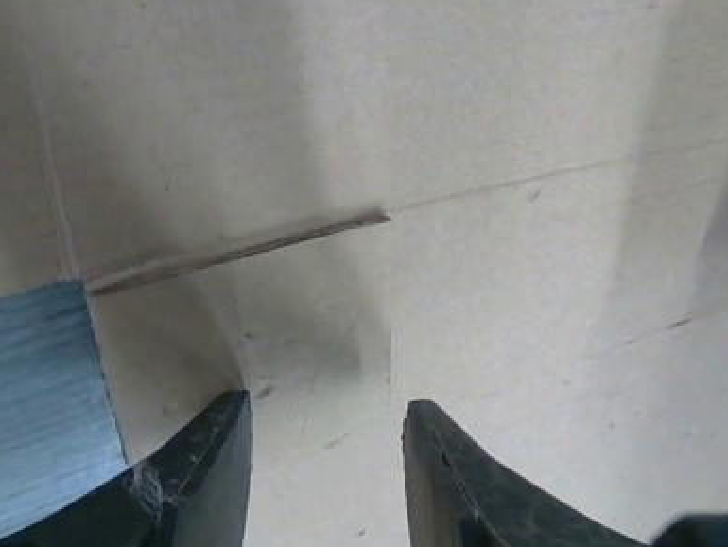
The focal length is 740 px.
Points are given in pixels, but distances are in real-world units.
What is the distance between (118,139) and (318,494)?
0.345ft

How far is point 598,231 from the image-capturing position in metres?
0.18

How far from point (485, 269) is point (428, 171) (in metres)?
0.03

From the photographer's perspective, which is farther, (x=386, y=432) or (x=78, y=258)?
(x=386, y=432)

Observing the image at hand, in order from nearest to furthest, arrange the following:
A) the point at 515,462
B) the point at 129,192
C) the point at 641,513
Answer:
the point at 129,192
the point at 515,462
the point at 641,513

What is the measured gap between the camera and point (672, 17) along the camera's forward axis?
0.493ft

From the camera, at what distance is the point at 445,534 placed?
3.52 inches

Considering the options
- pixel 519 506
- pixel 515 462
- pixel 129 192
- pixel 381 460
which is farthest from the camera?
pixel 515 462

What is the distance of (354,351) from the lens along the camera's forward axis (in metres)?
0.16

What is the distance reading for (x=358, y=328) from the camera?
155mm

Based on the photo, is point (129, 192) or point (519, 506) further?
point (129, 192)

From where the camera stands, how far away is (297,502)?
178 millimetres

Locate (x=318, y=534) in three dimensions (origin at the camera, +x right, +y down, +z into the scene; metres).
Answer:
(-0.012, 0.068, 0.189)

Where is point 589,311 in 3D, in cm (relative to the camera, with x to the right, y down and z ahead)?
(5.7, 1.0, 19.1)

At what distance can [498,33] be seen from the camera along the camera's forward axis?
13.2cm

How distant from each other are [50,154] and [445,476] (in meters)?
0.07

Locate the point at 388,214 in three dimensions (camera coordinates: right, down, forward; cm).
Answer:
(0.5, -1.1, 14.2)

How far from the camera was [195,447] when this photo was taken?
4.22 inches

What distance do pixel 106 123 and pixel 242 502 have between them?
0.07 m

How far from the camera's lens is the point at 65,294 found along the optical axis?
0.12 metres

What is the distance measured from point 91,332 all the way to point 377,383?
6.7 centimetres

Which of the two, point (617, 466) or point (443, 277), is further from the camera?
point (617, 466)

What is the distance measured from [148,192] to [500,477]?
0.223ft
